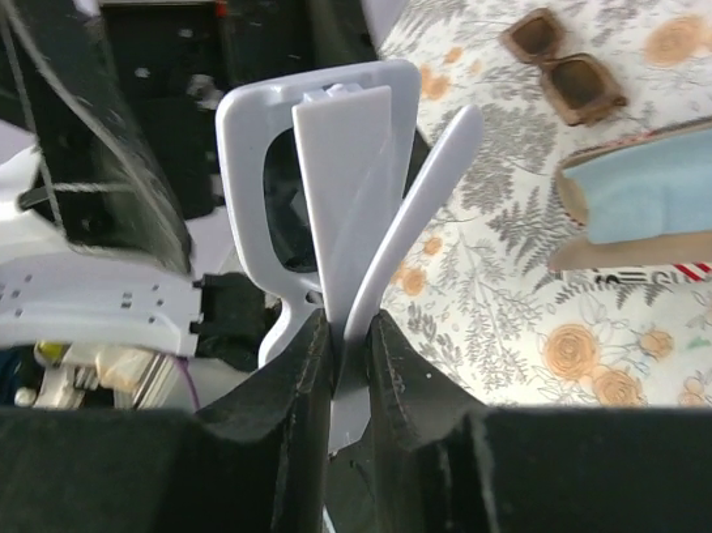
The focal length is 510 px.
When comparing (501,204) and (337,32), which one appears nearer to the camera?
(337,32)

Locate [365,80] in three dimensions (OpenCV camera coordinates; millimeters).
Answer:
(2, -36, 97)

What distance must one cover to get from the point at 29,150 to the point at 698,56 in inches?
18.14

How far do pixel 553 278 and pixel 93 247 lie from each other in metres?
0.323

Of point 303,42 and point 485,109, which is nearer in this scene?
point 303,42

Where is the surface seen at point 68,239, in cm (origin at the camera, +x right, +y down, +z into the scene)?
(-10.3, -1.0, 18.1)

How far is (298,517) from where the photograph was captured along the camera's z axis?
6.3cm

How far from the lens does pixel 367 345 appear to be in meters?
0.136

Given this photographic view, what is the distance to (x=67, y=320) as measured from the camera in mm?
446

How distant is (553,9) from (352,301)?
46.1cm

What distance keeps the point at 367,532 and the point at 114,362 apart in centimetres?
74.1

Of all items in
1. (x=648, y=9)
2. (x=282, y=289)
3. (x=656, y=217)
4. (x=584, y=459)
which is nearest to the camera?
(x=584, y=459)

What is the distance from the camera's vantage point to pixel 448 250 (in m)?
0.481

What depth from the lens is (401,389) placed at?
0.283 feet

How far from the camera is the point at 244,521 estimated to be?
1.90 inches

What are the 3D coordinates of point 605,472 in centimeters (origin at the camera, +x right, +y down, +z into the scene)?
(1.5, 1.2, 3.1)

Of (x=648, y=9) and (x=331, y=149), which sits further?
(x=648, y=9)

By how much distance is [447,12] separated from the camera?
58.5 centimetres

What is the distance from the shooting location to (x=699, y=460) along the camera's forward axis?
3.1 centimetres

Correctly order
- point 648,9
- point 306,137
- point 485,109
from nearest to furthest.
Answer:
point 306,137 < point 648,9 < point 485,109

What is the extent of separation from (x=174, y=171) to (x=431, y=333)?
0.314 m

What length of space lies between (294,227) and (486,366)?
0.335 metres

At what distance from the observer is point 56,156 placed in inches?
6.88
